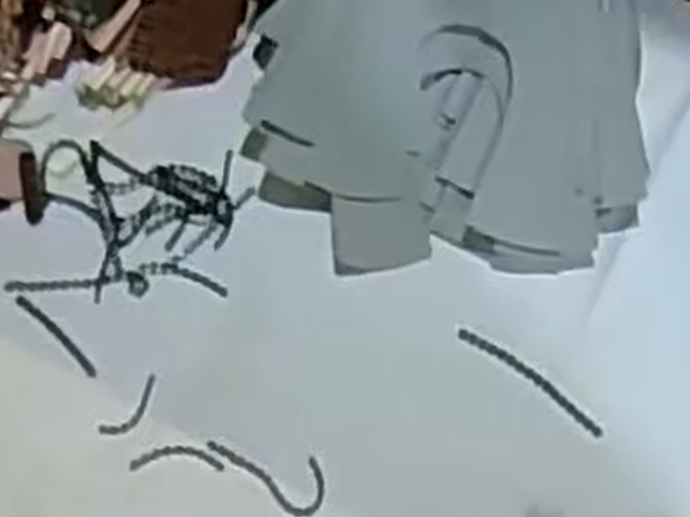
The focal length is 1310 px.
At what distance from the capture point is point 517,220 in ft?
2.22

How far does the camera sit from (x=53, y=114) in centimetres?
73.8

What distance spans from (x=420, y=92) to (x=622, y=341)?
169 millimetres

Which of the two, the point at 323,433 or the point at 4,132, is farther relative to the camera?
the point at 4,132

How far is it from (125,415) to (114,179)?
0.432ft

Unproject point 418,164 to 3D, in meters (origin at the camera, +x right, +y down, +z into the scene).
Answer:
(0.039, -0.050, 0.696)

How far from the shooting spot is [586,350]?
0.66 meters

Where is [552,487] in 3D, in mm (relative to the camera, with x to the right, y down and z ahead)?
(101, 112, 639)

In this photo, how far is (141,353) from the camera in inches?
26.79

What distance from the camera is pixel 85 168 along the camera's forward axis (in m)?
0.72

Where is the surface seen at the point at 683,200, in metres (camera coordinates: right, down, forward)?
(0.179, -0.030, 0.682)

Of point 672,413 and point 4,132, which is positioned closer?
point 672,413

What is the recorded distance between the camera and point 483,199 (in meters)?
0.68

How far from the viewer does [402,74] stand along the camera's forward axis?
0.69m

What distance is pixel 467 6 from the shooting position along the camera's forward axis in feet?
2.23

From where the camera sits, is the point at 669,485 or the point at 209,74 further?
the point at 209,74

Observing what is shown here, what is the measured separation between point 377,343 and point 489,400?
0.06 meters

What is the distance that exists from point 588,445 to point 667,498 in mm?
45

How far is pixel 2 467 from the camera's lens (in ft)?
2.17

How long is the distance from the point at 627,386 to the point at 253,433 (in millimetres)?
188

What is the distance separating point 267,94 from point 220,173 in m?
0.05
